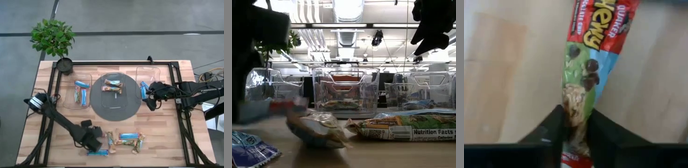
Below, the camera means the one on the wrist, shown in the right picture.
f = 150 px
Am I supposed to move up or down in my camera frame to point at the red-and-green shiny wrapped granola bar near [589, 70]?
Up.
How far left or right should I steer the arm to line up with the red-and-green shiny wrapped granola bar near [589, 70] (mm)? A rough figure will do.
6 mm right.
